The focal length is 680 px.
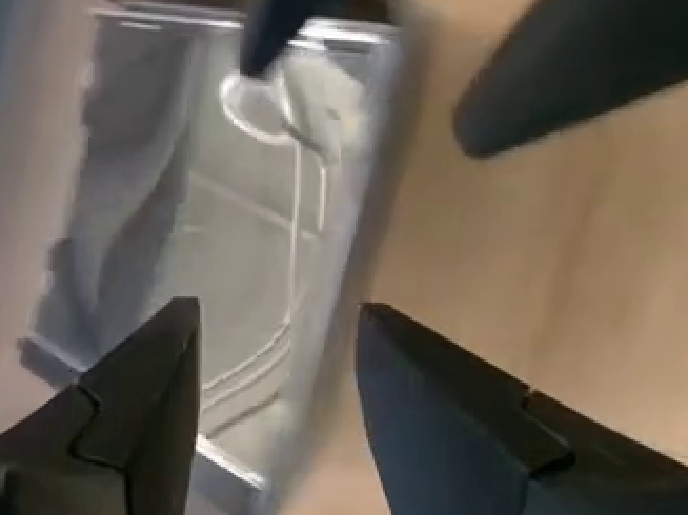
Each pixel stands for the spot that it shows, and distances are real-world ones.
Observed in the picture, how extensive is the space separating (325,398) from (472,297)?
0.062m

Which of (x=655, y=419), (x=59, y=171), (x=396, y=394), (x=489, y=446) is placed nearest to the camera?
(x=489, y=446)

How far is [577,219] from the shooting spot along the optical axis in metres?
0.219

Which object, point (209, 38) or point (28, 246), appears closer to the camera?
point (209, 38)

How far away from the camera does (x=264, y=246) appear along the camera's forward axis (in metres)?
0.233

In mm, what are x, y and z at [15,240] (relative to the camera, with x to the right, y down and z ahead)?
(-149, -7, 290)

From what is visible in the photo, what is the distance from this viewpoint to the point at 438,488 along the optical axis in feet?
0.258

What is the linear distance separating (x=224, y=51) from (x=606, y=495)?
0.203 m

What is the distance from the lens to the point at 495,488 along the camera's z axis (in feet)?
0.219

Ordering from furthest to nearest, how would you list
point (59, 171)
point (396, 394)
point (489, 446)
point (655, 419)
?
point (59, 171) → point (655, 419) → point (396, 394) → point (489, 446)

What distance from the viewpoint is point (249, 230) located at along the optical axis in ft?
0.761

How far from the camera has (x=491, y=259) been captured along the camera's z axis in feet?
0.746

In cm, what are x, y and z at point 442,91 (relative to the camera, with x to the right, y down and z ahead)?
(3.1, -5.5, 22.9)

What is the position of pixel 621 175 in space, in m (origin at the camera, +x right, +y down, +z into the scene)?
(0.080, -0.025, 0.215)

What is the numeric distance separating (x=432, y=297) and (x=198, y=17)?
0.124 m

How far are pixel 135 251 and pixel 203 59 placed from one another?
0.071 meters

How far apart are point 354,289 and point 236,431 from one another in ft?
0.229

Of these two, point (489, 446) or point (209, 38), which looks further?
point (209, 38)

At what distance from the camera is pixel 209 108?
227mm

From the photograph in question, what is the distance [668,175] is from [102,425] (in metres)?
0.191

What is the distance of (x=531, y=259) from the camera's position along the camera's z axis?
0.223 m

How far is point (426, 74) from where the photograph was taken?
0.757 ft

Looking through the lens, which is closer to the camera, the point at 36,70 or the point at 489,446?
the point at 489,446
